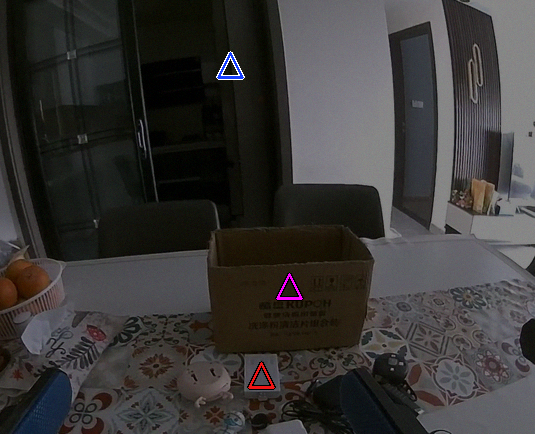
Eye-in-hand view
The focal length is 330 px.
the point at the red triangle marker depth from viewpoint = 40.5 cm
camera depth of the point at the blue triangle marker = 169.6 cm
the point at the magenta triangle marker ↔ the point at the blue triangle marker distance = 159.6 cm
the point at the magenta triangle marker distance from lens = 43.4 cm
